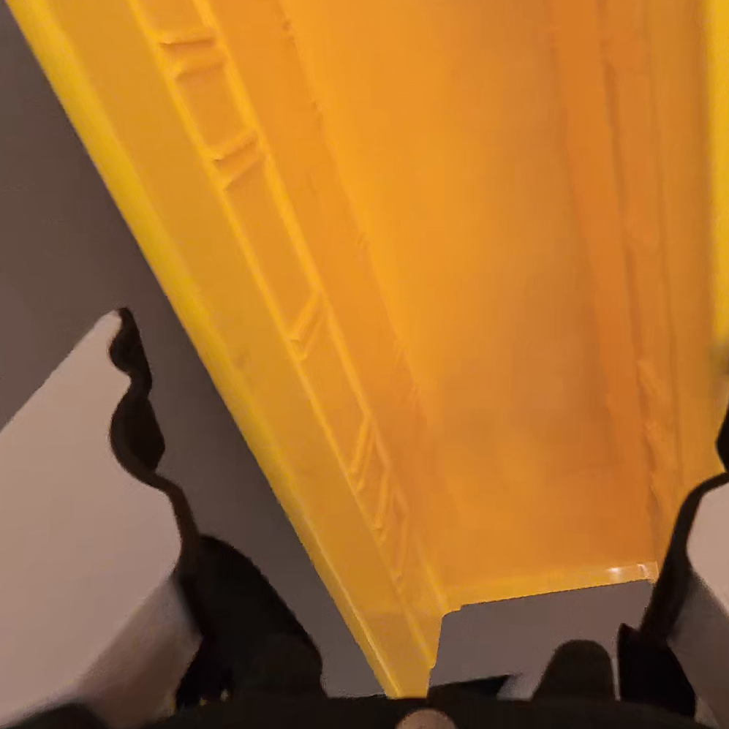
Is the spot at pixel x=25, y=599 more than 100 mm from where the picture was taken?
no

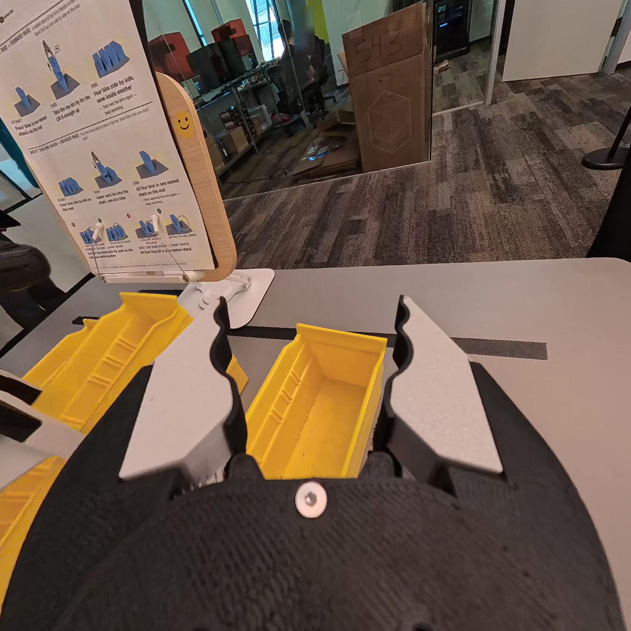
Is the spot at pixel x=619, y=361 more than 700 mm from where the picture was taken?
no

